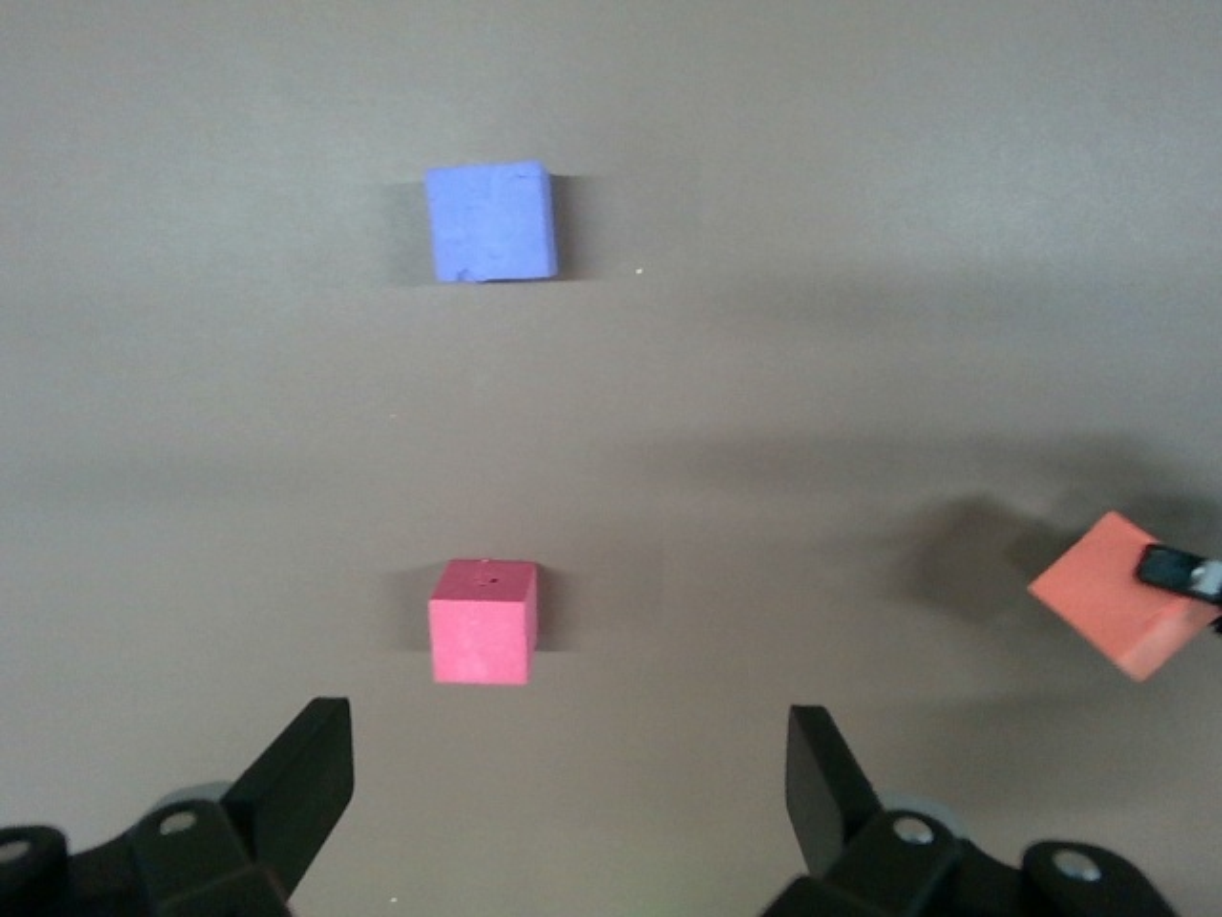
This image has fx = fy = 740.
> the pinkish-red cube seen at (482, 606) or the purple-blue cube seen at (489, 211) nearer to camera
purple-blue cube
> How much distance separates the camera from the orange block seen at (1135, 621), in cm? Just the number.
41.6
> I'd like to know the width of the purple-blue cube seen at (489, 211). Give it in cm. Just the number.
6.5
> Before I do anything, I need to know how wide the pinkish-red cube seen at (482, 606) is. Give it in cm. Just the number.
6.5
